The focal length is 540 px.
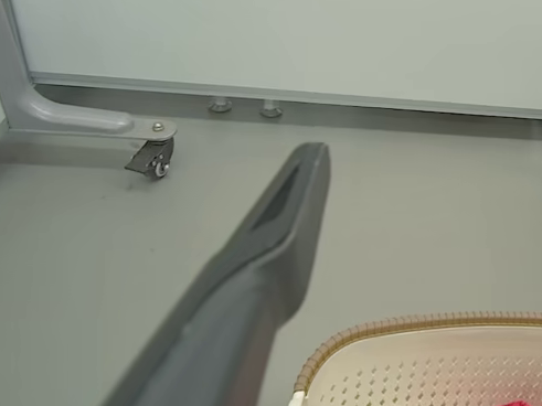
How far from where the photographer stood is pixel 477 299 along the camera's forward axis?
67.5cm

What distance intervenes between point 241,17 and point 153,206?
11.92 inches

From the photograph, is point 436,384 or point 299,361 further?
point 299,361

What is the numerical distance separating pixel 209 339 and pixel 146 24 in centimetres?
84.3

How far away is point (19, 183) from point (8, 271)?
164mm

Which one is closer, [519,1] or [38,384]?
[38,384]

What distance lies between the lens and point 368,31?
81.7 cm

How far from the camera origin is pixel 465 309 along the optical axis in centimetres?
66.5

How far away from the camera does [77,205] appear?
2.712 feet

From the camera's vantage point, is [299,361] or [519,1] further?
[519,1]

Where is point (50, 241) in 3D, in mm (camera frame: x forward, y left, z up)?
(780, 268, -44)

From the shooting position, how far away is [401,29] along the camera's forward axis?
807mm

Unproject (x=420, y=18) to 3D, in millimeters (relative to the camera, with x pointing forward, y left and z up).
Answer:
(791, -225, 287)

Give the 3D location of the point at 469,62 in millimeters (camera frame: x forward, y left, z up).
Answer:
(829, -321, 230)

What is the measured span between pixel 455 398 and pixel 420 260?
0.765ft

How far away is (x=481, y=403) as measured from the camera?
52.7cm

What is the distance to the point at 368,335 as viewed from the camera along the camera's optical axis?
47.2 cm

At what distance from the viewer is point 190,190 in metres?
0.845

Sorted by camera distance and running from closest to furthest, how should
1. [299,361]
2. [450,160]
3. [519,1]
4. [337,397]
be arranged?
[337,397]
[299,361]
[519,1]
[450,160]

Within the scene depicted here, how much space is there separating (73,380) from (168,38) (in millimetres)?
485

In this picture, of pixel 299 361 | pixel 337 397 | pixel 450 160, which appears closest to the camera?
pixel 337 397

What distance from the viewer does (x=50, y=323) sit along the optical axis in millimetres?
690

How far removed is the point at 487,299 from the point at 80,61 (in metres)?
0.699
